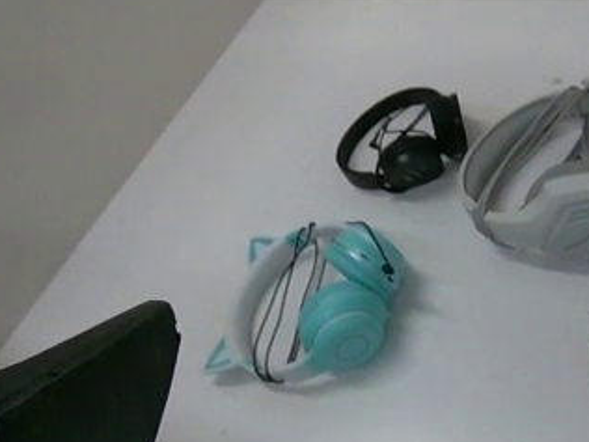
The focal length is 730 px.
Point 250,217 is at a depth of 0.928 meters.
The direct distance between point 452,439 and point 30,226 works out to 0.643 meters.
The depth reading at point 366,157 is 0.887 meters.
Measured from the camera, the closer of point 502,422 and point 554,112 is point 502,422.
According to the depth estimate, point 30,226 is 1.016 meters from the camera.
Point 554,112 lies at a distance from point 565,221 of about 0.173 meters.
